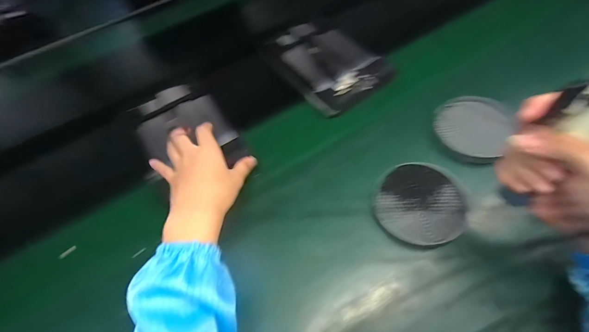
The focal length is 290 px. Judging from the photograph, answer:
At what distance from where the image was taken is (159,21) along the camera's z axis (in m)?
0.910

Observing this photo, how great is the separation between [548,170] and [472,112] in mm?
226

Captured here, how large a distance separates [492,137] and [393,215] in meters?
0.212

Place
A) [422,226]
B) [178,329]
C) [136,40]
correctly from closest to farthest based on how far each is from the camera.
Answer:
[178,329], [422,226], [136,40]

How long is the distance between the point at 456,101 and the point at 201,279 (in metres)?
0.446

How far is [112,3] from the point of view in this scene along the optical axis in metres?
0.838

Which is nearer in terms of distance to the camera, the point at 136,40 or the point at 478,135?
the point at 478,135

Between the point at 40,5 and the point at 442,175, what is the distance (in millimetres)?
1033

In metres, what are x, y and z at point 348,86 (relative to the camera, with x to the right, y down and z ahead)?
(0.096, -0.141, 0.513)

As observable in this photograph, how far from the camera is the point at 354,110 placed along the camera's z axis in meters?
0.497

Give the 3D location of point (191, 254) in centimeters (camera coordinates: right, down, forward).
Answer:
(-9.5, 8.1, 26.6)

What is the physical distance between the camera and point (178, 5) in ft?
2.964

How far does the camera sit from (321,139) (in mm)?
480

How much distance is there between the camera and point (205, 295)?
0.246 metres

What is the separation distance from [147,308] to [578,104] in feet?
1.214

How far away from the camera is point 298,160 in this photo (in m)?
0.463

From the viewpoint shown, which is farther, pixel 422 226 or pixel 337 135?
pixel 337 135

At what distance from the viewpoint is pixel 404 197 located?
1.304 ft

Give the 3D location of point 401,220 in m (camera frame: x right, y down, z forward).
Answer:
(0.139, 0.070, 0.378)

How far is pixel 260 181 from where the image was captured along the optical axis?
0.434m

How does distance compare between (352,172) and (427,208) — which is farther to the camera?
(352,172)

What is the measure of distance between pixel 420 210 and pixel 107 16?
0.981m

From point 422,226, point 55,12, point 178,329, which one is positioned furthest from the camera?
point 55,12
